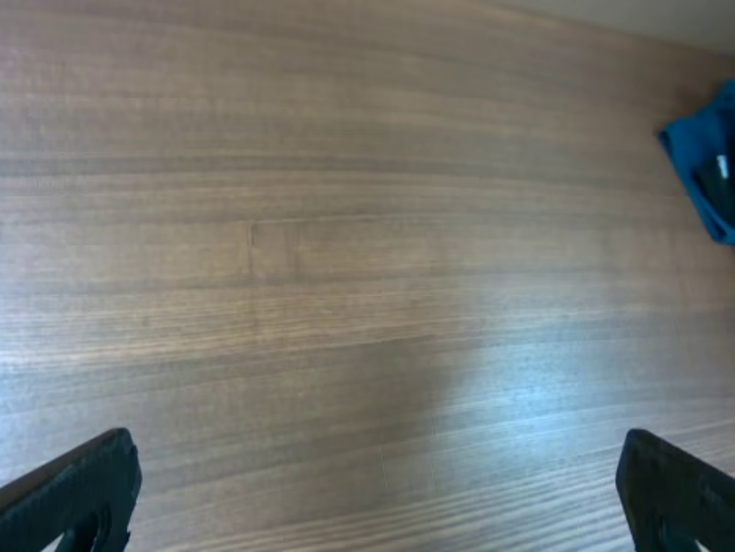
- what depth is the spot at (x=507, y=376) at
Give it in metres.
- 0.431 metres
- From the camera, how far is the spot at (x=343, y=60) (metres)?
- 0.473 metres
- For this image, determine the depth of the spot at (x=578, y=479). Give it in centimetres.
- 42.5 centimetres
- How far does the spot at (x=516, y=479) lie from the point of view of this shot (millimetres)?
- 406 millimetres
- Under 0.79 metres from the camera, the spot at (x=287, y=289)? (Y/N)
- Y
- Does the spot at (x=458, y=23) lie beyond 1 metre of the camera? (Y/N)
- N
